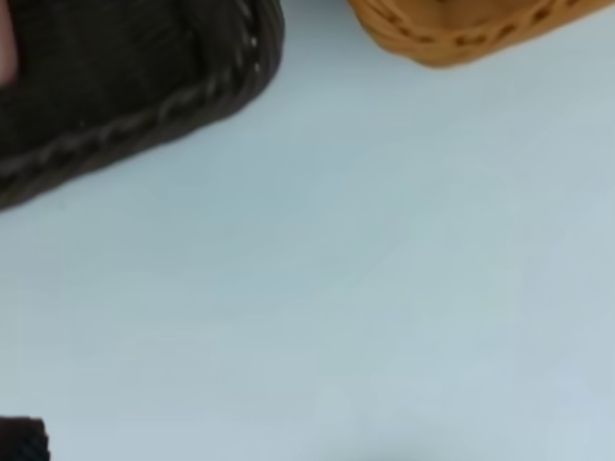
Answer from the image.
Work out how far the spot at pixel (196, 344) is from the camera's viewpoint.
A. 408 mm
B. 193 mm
A
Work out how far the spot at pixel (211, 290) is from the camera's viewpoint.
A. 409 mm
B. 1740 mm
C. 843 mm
A
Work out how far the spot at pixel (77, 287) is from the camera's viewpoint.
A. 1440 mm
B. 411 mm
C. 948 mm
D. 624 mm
B
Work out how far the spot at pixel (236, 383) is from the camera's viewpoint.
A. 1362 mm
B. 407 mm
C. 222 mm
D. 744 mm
B
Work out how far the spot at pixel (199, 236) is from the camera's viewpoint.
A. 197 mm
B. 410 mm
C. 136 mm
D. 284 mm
B
